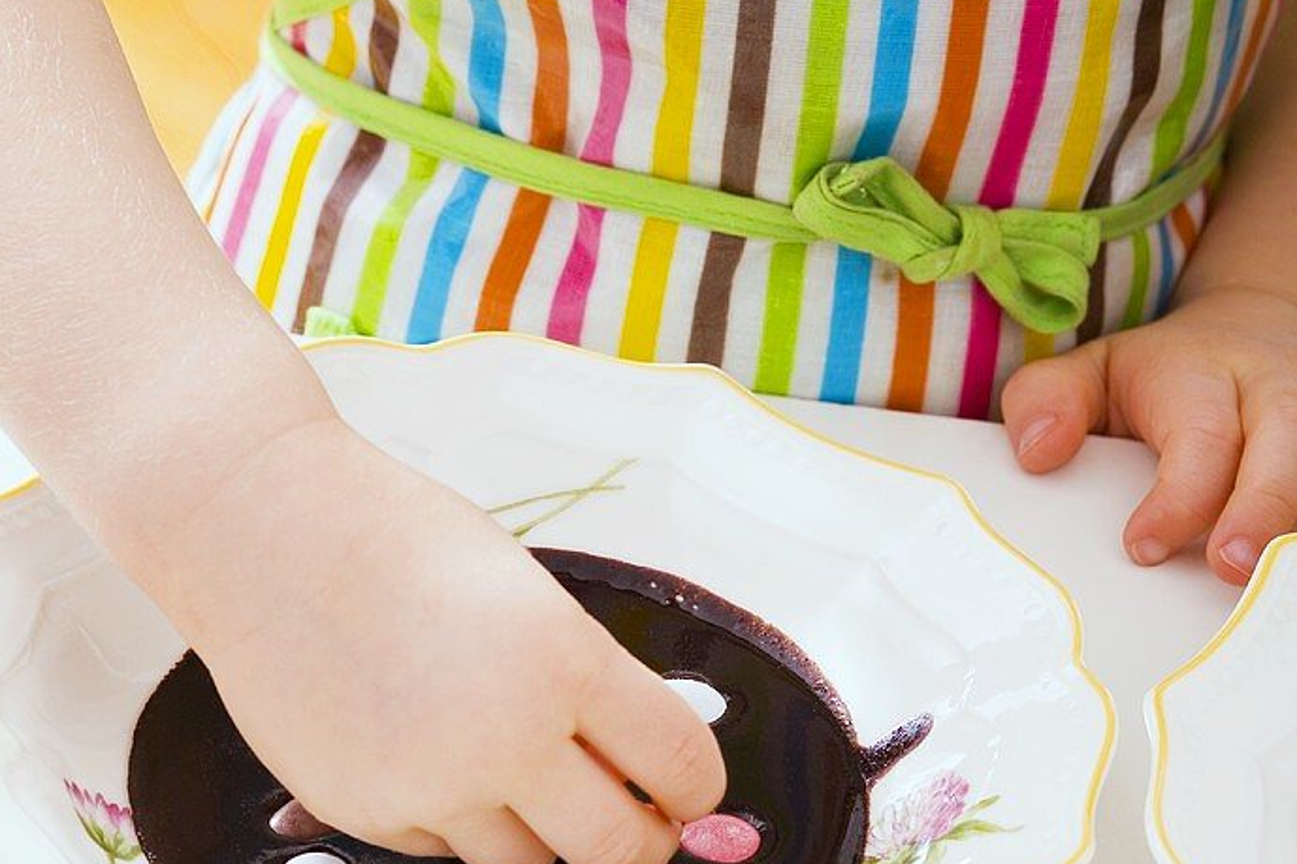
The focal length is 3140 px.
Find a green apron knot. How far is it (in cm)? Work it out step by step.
Location: (957, 240)
Endpoints: (802, 191), (1088, 281)
Size in the image = sqrt((1088 - 802)**2 + (281 - 191)**2) = 300 px
Actual size ~ 6.3 cm
Depth = focal length * actual size / size in the image = 3140 * 6.3 / 300 = 65.9 cm
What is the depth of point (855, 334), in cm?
67.5
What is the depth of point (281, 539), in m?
0.492
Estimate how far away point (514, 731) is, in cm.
48.3
